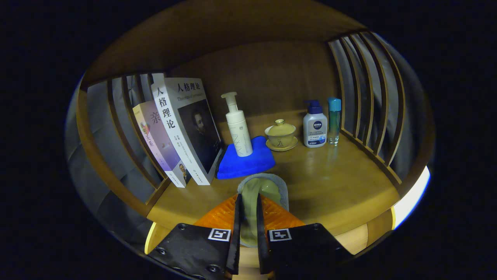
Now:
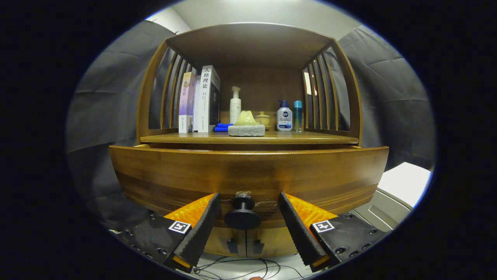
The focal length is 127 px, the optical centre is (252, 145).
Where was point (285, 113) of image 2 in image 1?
[317, 124]
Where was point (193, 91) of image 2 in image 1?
[162, 130]
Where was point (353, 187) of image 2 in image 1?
out of view
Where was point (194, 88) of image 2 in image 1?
[162, 122]
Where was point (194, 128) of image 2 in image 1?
[192, 172]
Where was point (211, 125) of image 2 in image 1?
[211, 170]
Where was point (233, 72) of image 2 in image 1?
[218, 58]
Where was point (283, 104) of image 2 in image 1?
[313, 109]
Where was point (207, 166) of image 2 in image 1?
out of view
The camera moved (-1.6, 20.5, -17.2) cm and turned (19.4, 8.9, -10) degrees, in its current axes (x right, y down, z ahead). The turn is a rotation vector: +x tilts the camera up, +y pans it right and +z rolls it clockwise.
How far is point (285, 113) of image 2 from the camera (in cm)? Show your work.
Match in image 1: (317, 124)
Lens distortion: too large to triangulate
Depth ≈ 45.9 cm
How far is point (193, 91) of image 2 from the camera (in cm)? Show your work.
Match in image 1: (162, 130)
Lens distortion: too large to triangulate
Depth ≈ 36.4 cm
